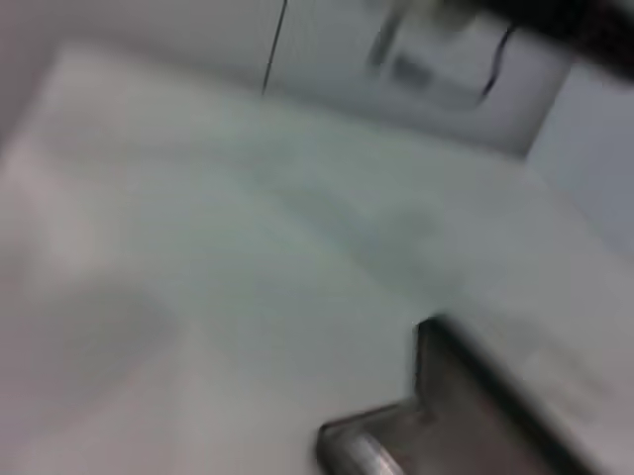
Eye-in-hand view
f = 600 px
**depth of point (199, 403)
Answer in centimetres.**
Around 30.7 cm.

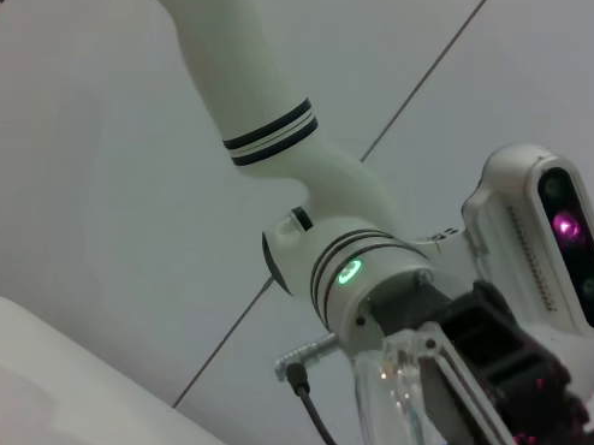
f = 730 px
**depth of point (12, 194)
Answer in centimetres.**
Around 74.2 cm.

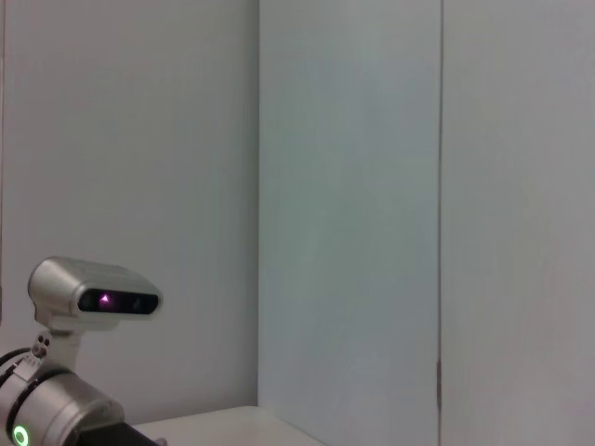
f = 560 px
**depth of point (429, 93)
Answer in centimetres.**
Around 61.7 cm.

